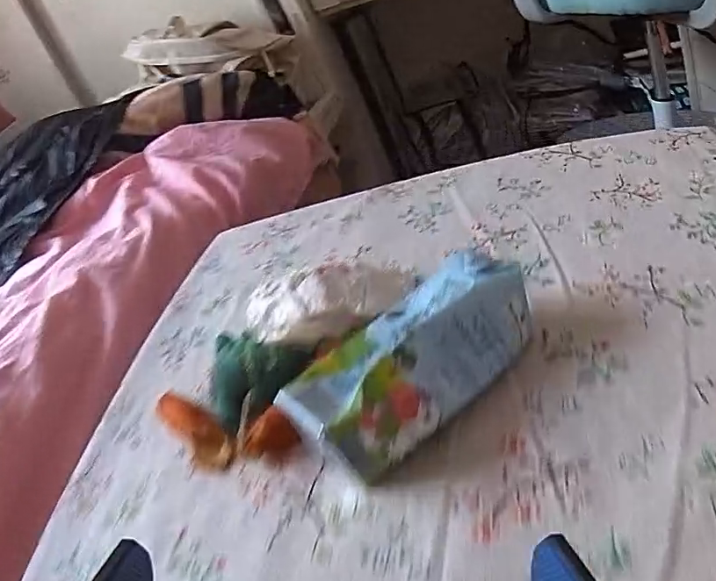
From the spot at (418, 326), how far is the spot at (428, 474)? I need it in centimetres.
6.6

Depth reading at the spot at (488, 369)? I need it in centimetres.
24.9

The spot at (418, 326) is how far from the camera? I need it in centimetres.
24.5

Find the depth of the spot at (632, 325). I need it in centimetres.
25.6

